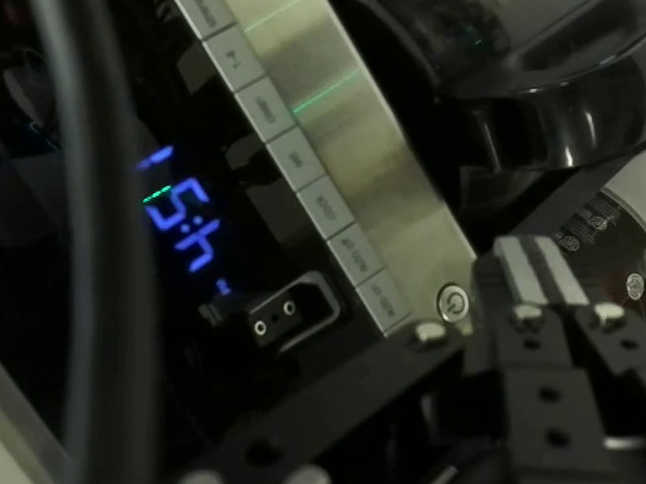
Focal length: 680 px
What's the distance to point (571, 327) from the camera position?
roughly 12.7 centimetres
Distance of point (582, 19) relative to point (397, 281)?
roughly 13.8 centimetres
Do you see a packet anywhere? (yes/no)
no
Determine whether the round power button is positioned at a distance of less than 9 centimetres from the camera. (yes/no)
no
